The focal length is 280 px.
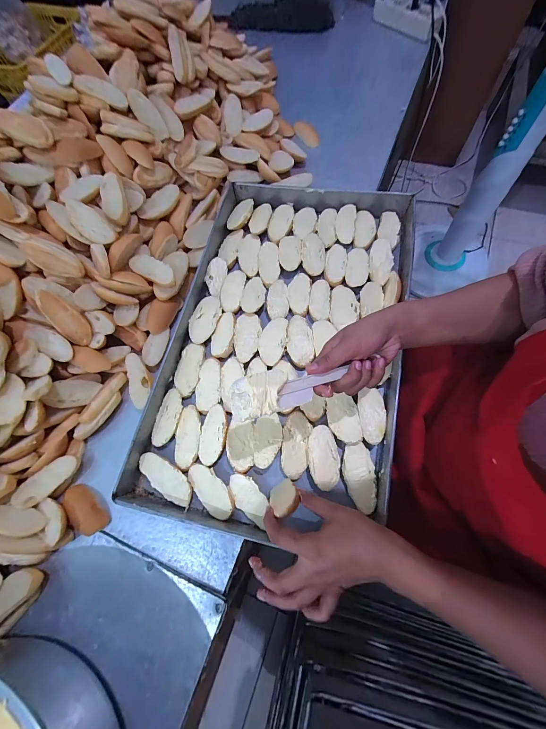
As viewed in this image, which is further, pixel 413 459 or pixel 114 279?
pixel 114 279

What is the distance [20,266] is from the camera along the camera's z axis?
1.562 feet

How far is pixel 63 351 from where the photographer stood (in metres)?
0.464

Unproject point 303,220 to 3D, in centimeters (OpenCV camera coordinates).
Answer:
(6.2, -29.3, 57.5)

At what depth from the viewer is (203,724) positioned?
0.787 m

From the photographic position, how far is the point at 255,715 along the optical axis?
2.629 feet

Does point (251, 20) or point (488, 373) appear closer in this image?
point (488, 373)

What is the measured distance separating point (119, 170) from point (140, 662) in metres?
0.797

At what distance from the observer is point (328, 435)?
419mm

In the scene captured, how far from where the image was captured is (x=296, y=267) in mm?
531

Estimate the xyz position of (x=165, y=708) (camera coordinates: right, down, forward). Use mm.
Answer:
(-130, 414, 341)

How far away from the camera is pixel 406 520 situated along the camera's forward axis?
1.316 ft

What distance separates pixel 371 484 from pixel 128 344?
0.463 meters

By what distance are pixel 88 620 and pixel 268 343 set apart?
0.458 m

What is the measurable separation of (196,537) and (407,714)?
1.111ft

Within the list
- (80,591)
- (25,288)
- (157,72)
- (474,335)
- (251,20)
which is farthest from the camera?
(251,20)

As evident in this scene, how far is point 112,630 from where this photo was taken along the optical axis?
14.71 inches

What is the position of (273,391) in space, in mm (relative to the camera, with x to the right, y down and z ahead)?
(0, 31, 319)

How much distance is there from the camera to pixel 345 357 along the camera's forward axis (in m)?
0.327

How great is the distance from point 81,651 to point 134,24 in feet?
3.712

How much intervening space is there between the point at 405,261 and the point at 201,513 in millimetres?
527

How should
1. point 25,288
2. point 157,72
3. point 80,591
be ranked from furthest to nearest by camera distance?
point 157,72
point 25,288
point 80,591

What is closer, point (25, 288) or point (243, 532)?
point (243, 532)
